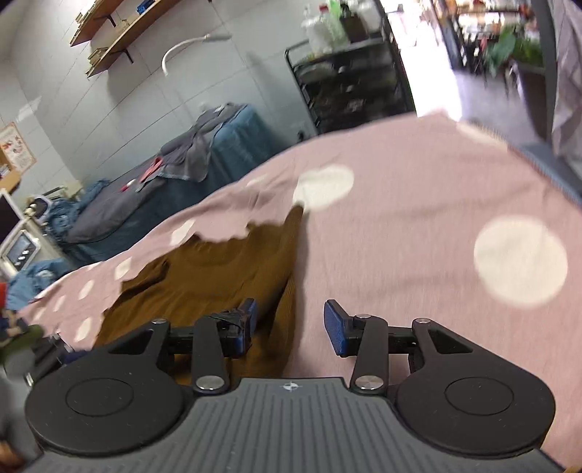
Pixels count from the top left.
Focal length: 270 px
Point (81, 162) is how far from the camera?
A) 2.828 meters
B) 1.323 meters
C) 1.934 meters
C)
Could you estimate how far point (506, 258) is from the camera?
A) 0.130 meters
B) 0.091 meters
A)
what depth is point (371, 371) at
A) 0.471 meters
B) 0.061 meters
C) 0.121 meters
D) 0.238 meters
B)
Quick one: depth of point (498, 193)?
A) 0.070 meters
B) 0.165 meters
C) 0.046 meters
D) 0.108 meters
B)
